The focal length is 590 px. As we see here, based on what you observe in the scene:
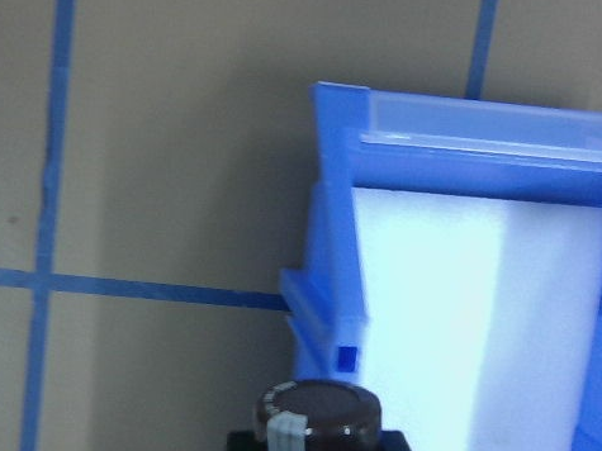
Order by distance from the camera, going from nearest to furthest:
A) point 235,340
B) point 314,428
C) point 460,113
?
1. point 314,428
2. point 460,113
3. point 235,340

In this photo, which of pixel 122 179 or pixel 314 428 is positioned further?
pixel 122 179

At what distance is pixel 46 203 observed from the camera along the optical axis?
1.069ft

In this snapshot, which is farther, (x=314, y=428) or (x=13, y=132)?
(x=13, y=132)

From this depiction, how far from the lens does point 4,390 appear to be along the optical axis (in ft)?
1.09

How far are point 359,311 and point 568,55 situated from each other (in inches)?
9.52

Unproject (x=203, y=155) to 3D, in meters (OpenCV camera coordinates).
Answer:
(-0.056, -0.041, 0.338)

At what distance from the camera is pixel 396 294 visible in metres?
0.36

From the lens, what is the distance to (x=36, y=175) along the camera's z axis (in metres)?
0.32

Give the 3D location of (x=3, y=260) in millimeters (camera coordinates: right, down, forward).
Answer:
(-169, 20, 325)

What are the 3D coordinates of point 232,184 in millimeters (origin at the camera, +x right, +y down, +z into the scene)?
(-40, -24, 343)

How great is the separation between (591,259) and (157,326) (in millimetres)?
274

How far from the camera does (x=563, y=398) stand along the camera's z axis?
1.266 ft

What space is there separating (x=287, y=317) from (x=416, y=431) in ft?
0.36

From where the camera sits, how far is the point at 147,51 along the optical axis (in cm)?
32.6

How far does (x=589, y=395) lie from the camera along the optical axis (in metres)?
0.38

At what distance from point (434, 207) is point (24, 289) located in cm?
24.5

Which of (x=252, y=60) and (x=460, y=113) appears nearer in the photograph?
(x=460, y=113)

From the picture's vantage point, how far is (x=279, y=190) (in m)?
0.35

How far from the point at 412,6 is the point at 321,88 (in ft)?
0.31

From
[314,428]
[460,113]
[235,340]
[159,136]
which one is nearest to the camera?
[314,428]

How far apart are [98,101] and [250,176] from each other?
9.5 cm

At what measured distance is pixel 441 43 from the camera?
359mm
